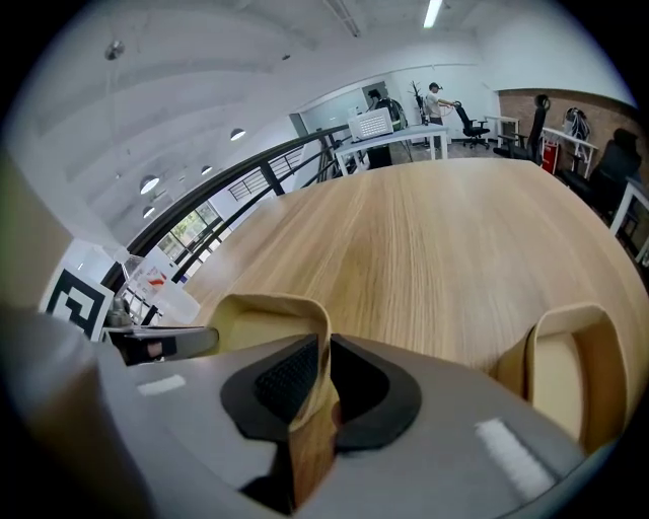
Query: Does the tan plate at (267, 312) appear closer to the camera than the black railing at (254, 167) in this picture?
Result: Yes
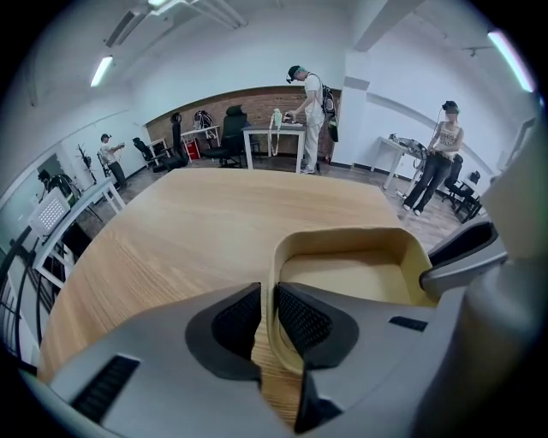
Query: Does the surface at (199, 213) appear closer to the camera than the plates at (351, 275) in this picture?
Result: No
